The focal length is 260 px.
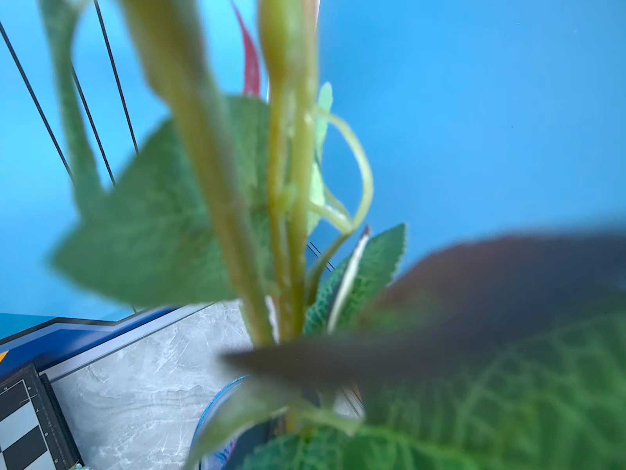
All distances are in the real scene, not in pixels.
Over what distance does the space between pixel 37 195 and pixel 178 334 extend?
0.289 meters

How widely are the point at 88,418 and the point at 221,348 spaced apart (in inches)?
7.73

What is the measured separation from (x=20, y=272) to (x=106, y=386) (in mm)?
197

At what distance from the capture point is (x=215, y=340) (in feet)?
1.509

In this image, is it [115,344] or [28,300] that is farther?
[115,344]

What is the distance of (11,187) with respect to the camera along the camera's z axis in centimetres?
24.2

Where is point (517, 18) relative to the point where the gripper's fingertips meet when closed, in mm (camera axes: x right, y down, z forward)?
(146, -184, 94)

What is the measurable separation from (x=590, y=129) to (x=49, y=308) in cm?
59.0

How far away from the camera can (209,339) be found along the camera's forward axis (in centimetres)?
45.9

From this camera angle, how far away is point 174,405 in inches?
14.96

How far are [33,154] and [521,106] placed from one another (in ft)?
1.436

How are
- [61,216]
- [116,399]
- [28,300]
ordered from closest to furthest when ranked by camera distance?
[61,216] < [28,300] < [116,399]

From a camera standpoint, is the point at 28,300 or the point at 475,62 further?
the point at 28,300

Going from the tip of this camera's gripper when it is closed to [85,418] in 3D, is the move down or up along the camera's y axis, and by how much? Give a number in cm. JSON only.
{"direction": "down", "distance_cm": 19.3}

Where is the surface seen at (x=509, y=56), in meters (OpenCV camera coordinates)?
(0.137, -0.117, 0.198)

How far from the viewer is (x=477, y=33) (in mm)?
208

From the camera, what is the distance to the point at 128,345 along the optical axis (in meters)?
0.426

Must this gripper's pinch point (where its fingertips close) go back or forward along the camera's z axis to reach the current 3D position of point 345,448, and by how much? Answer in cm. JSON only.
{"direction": "back", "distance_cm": 3.8}

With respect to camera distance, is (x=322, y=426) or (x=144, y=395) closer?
(x=322, y=426)

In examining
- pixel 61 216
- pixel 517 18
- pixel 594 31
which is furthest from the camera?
pixel 61 216

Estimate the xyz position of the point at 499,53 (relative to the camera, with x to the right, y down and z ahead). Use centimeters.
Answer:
(13.3, -12.2, 20.2)

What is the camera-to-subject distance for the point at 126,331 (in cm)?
45.2

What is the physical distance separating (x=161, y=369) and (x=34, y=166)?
320mm

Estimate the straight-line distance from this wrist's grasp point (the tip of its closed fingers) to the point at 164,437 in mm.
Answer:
389

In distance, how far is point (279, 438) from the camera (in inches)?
2.59

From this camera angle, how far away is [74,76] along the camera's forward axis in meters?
0.229

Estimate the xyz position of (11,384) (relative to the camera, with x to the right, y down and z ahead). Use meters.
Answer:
(-0.412, 0.190, 0.320)
